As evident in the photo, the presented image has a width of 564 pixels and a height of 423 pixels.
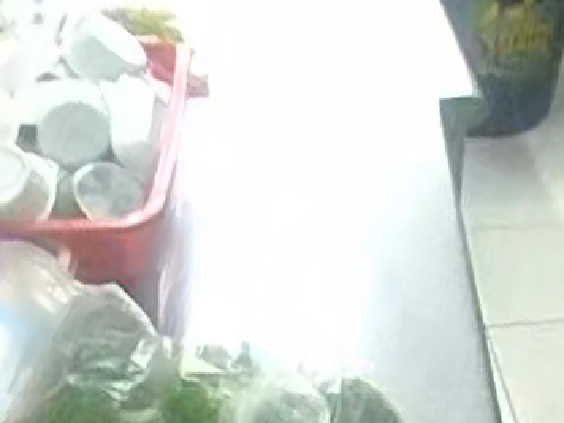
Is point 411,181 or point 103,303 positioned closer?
point 103,303

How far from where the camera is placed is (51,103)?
2.893 feet

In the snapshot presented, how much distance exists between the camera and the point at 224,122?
4.722 ft

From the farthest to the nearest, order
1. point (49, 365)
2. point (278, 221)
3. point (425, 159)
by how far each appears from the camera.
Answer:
point (278, 221) > point (425, 159) > point (49, 365)

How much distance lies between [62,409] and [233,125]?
2.937 ft

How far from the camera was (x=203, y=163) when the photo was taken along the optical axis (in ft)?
5.034

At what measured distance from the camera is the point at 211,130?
1470 millimetres

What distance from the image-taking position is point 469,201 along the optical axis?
208.2 cm

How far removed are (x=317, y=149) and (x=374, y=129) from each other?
0.159 meters

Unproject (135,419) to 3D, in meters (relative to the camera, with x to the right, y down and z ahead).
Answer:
(-0.079, 0.113, 0.571)

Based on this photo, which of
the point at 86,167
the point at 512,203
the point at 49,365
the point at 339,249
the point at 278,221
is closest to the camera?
the point at 49,365

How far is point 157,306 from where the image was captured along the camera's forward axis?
0.840m

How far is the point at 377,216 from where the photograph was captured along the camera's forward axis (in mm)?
1228

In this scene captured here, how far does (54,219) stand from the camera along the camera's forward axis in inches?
30.58

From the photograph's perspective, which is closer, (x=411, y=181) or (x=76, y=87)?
(x=76, y=87)

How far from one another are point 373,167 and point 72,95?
435 millimetres

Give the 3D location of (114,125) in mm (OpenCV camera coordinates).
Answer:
(-141, -72, 894)

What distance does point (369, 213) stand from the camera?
1240 millimetres

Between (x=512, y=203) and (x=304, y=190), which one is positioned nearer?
(x=304, y=190)

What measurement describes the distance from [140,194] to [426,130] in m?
0.337

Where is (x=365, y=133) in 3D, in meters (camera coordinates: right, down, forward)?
(0.097, -0.090, 1.214)

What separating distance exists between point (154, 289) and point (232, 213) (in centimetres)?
71.3

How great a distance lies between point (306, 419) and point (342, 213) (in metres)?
0.724
